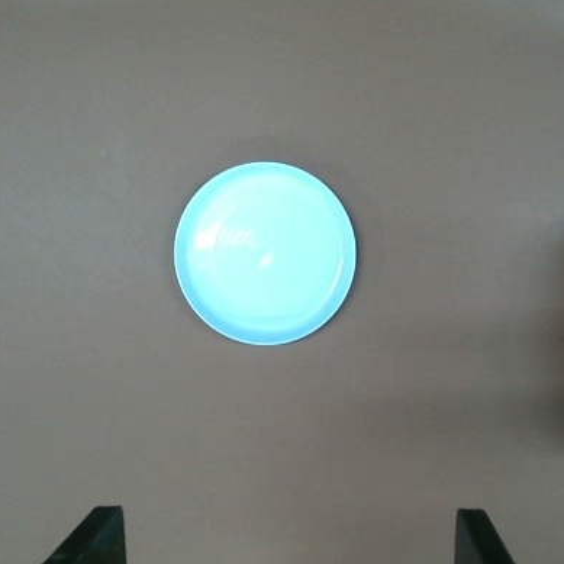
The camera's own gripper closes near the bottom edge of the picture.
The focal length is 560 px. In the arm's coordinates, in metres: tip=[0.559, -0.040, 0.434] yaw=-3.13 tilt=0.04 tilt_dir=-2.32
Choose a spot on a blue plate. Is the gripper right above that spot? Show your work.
Blue plate: at (264, 235)
Spot straight below the gripper: (306, 361)
Offset right in the image ≈ -0.039 m
Offset up in the image ≈ 0.132 m
Image right, in the arm's axes = (cos(yaw), sin(yaw)) = (cos(-3.13), sin(-3.13)) = (-1.000, -0.012)
Image up, in the arm's axes = (-sin(yaw), cos(yaw)) = (0.012, -1.000)
Move = offset right * image right + offset up * image up = -0.039 * (-1.000, -0.012) + 0.132 * (0.012, -1.000) = (0.041, -0.132) m
Goal = tip + move = (0.559, -0.040) + (0.041, -0.132) = (0.600, -0.172) m
Distance to move = sqrt(0.041^2 + (-0.132)^2) = 0.138 m
Lined up (within 0.02 m)? 0.138 >= 0.02, so no
